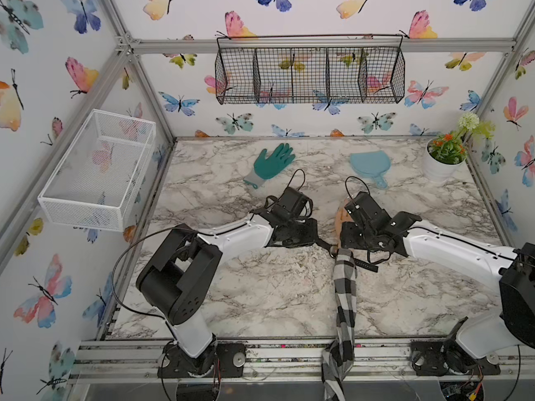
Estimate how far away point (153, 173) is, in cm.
117.6
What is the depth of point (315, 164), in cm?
115.3
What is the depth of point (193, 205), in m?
1.046
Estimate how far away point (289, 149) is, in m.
1.181
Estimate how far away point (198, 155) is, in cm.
118.6
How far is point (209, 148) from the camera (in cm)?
121.3
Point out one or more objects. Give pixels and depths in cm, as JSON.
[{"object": "green grey work glove", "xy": [265, 168], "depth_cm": 113.5}, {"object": "white plant pot", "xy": [445, 160], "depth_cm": 103.1}, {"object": "artificial green flowering plant", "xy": [442, 148], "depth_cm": 97.4}]
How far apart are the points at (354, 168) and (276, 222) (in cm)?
52.3
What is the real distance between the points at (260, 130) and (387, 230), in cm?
76.7
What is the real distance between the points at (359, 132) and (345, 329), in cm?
75.3
